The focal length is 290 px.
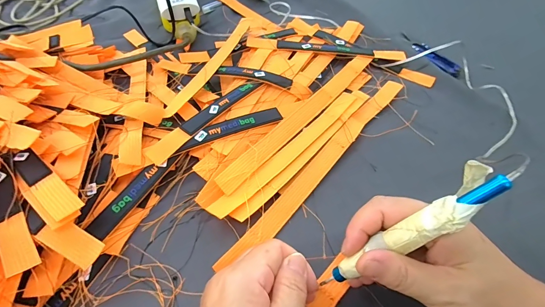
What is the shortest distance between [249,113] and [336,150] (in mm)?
106

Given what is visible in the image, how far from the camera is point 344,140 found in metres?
0.322

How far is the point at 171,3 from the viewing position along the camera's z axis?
40.0 centimetres

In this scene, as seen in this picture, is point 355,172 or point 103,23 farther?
point 103,23

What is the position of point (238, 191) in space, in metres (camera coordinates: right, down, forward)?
(-0.032, 0.035, 0.273)

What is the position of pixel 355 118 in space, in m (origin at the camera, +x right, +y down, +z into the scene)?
(0.097, -0.041, 0.347)

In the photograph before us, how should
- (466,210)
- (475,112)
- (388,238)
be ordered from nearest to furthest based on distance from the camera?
(466,210) → (388,238) → (475,112)

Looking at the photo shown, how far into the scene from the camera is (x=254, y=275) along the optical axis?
0.177 meters

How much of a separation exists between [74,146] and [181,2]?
0.254 metres

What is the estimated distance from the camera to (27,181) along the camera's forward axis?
0.724 ft

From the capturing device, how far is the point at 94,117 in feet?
0.979

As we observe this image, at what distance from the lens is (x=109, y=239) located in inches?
9.78

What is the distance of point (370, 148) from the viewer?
32.2 centimetres

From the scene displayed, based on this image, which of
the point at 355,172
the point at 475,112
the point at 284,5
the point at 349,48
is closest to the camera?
the point at 355,172

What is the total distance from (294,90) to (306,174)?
12.0cm

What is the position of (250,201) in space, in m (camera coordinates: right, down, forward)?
(-0.020, 0.043, 0.266)

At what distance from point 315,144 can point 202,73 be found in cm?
16.6

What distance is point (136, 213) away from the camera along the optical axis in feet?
0.877

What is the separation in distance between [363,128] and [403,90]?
92mm

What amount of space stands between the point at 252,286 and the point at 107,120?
0.816 feet

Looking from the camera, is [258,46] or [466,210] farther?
[258,46]

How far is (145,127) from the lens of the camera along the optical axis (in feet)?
1.016

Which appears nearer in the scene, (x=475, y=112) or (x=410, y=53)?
(x=475, y=112)
